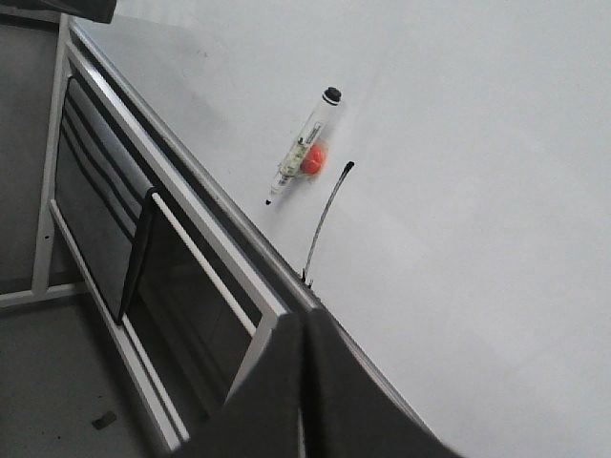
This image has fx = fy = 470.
The picture puts the surface at column 254, row 256 at a depth of 52.3 cm.
Of the pair the surface at column 336, row 285 and the surface at column 19, row 109, the one farther out is the surface at column 19, row 109.
Taking depth into account, the surface at column 254, row 256 and the surface at column 19, row 109 are 73.6 cm apart.
From the viewpoint of this photo, the surface at column 494, row 271 is 31.5 cm away.
